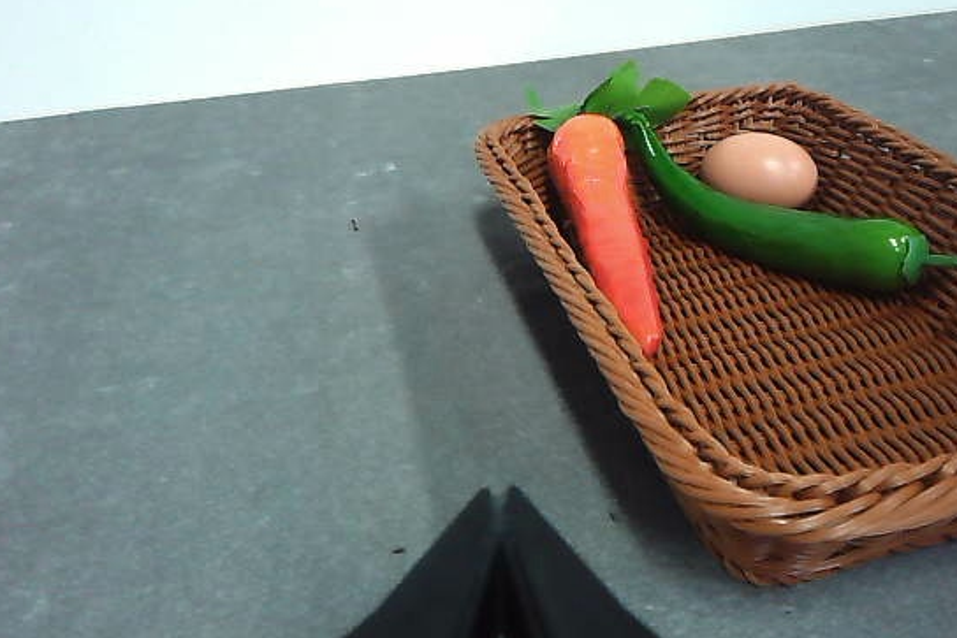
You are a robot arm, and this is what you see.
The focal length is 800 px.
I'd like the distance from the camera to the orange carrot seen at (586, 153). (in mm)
378
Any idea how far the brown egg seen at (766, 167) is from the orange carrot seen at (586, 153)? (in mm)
97
